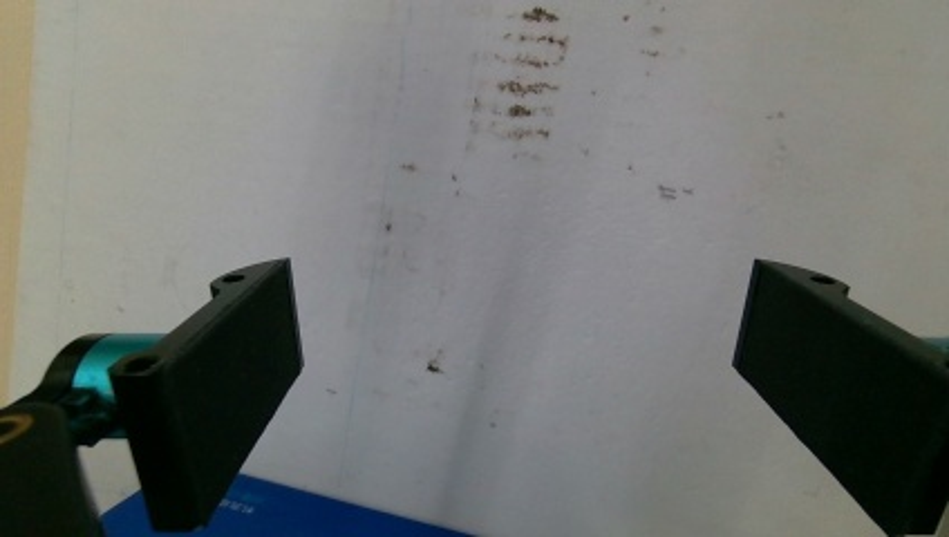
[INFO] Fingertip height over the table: 5.1 inches
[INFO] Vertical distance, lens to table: 9.5 inches
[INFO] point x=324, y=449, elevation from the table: 0.0 inches
